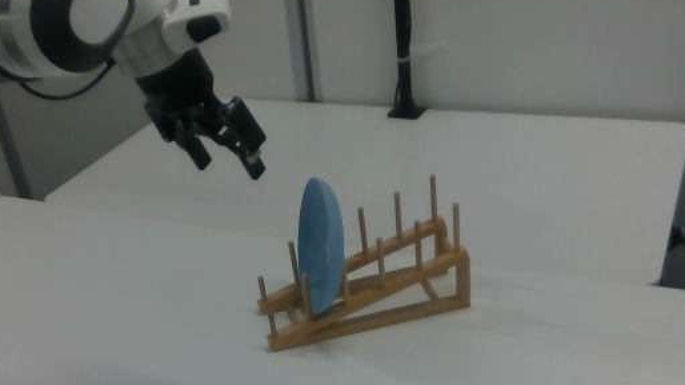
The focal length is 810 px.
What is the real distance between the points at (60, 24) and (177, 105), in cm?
18.2
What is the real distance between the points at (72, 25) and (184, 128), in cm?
23.4
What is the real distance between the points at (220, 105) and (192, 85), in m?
0.038
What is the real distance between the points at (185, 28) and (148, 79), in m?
0.072
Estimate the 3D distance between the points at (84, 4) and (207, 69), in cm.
18.4
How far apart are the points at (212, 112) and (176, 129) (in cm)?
7.3
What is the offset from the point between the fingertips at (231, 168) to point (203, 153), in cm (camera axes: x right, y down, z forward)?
-3.5, -2.0, 2.0
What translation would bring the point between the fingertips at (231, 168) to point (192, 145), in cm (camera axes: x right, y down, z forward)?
-4.6, -2.8, 0.5
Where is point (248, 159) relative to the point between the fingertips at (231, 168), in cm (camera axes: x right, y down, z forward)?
2.3, -0.3, -5.5
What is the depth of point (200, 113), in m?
0.874
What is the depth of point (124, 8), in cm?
73.0
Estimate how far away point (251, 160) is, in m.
0.900
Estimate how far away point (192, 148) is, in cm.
96.2
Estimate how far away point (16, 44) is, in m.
0.707
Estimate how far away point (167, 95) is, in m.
0.839
